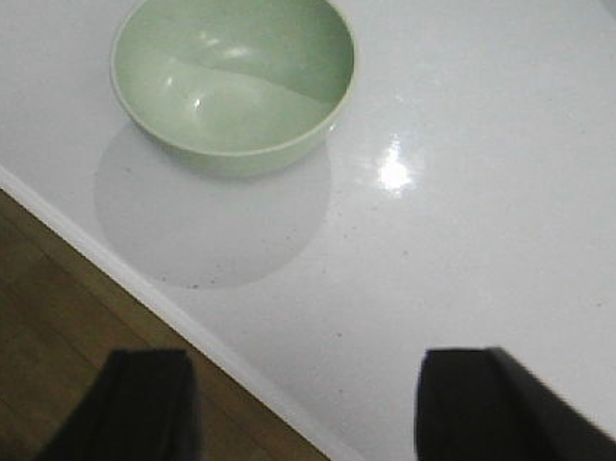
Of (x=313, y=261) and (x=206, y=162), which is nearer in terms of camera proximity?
(x=206, y=162)

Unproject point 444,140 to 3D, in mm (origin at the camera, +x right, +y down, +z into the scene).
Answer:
(83, -55, 437)

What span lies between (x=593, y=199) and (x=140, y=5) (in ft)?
0.923

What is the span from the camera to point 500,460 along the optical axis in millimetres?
88

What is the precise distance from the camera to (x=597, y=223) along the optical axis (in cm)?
41.5

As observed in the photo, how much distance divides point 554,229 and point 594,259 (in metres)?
0.027

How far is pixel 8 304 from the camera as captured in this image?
3.935ft

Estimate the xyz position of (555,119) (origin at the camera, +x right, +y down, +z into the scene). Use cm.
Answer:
(15.3, -6.9, 44.8)

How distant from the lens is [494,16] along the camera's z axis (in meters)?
0.487

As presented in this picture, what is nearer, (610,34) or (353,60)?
(353,60)

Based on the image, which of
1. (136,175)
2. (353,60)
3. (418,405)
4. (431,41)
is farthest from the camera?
(431,41)

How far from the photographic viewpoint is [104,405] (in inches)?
3.76

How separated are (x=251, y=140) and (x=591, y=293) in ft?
0.681

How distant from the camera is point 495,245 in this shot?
0.405 m

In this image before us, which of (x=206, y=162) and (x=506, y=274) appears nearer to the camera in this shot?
(x=206, y=162)

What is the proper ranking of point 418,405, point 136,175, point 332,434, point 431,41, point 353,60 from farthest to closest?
point 431,41
point 136,175
point 353,60
point 332,434
point 418,405

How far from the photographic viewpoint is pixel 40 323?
1.185 metres

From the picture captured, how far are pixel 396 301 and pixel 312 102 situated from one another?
0.424 feet

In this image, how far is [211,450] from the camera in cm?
110.3

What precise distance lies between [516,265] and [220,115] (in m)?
0.190

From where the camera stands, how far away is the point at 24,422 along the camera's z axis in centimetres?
111.3

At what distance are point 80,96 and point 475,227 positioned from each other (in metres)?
0.252

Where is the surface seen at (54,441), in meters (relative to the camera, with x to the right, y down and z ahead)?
(-0.031, 0.026, 0.088)
